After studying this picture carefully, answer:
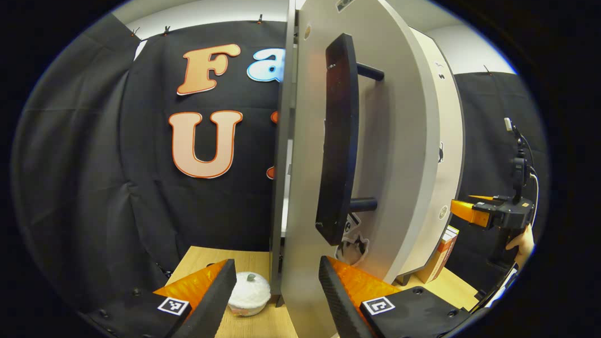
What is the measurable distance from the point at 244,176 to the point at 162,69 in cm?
72.7

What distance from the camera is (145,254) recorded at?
52.9cm

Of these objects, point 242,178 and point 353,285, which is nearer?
point 353,285

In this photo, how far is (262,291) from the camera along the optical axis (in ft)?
1.08

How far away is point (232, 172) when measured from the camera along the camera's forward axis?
2.192 ft

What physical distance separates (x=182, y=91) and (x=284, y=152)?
63.6cm

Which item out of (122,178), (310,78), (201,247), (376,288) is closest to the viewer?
(376,288)

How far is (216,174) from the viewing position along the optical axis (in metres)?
0.66

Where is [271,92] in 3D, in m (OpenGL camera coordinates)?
(-0.107, 0.344, -0.650)

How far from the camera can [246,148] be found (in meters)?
0.66

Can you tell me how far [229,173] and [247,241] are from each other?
0.36m

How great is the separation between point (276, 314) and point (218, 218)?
50.6 centimetres

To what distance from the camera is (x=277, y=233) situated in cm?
33.1

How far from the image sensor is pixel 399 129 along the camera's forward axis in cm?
9.9

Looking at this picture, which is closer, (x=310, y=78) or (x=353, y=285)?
(x=353, y=285)

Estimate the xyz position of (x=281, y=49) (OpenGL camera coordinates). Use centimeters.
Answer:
(-6.3, 62.8, -65.7)

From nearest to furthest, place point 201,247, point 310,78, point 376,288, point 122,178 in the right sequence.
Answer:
point 376,288 < point 310,78 < point 122,178 < point 201,247

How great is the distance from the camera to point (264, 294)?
12.95 inches

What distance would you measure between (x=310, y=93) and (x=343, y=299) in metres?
0.27

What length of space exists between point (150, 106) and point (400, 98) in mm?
890

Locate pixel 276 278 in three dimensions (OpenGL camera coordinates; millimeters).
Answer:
(-48, -294, -352)

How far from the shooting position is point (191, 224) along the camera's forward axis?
67.4 cm

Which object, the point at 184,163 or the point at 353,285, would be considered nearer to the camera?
the point at 353,285
